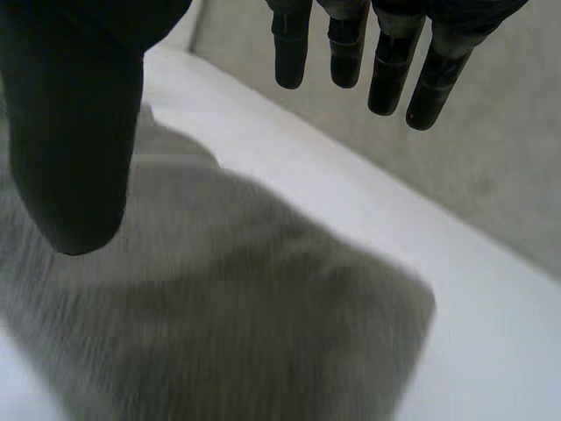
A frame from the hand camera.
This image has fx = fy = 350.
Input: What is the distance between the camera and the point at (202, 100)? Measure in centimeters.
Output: 58.3 cm
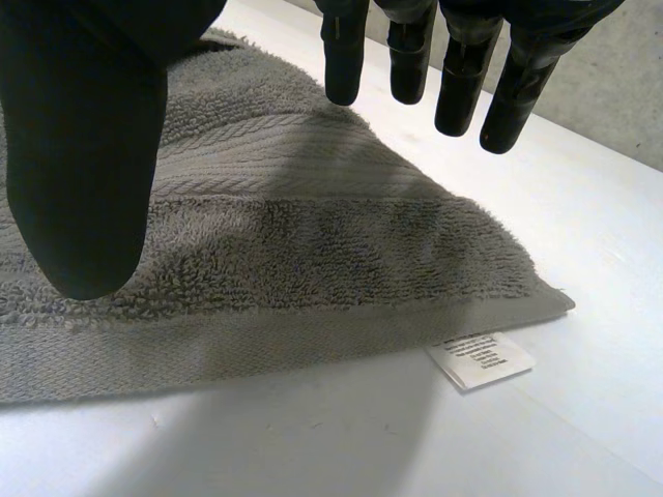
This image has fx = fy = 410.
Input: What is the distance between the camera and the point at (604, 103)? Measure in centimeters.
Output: 54.6 cm
